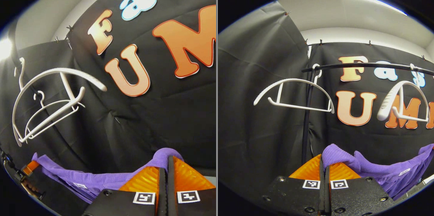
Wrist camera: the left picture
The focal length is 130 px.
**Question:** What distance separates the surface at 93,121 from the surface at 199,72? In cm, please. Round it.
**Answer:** 86

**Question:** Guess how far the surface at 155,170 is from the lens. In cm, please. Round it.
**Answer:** 10

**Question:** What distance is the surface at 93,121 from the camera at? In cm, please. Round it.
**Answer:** 102

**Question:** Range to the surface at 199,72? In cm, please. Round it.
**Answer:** 41

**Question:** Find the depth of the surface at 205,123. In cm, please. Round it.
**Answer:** 52

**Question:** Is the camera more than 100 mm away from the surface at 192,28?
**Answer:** Yes.

